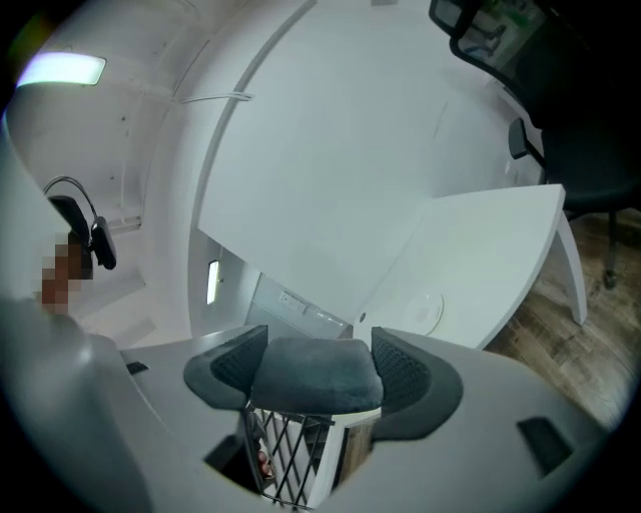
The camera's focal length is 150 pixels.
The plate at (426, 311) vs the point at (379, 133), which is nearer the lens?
the plate at (426, 311)

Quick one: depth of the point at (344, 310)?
0.941 meters

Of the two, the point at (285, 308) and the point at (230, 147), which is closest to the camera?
the point at (230, 147)

